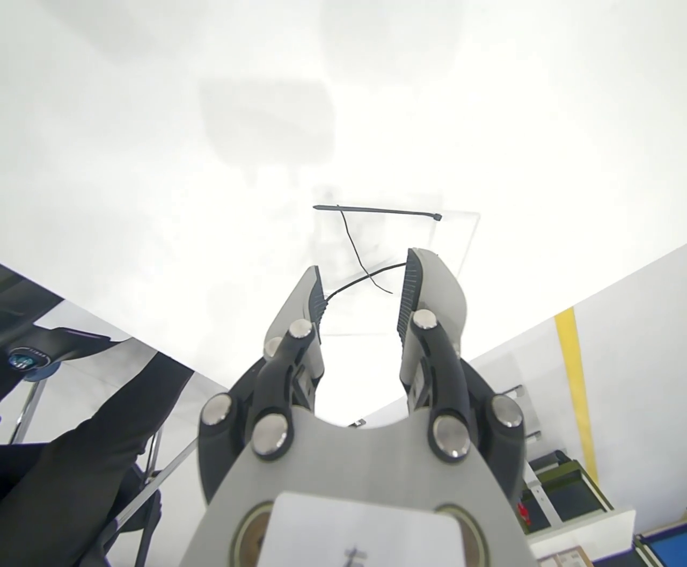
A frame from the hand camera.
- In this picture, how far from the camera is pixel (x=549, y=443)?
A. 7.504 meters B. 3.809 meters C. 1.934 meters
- C. 1.934 meters
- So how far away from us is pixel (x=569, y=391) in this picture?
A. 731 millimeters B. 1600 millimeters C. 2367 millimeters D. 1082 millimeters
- B. 1600 millimeters
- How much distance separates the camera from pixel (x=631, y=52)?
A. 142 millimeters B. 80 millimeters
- A. 142 millimeters
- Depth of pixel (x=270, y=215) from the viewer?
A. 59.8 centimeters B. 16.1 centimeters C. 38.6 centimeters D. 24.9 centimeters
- B. 16.1 centimeters
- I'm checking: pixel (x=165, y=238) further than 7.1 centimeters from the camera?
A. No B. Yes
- B. Yes
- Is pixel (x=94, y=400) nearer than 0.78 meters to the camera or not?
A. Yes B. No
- B. No
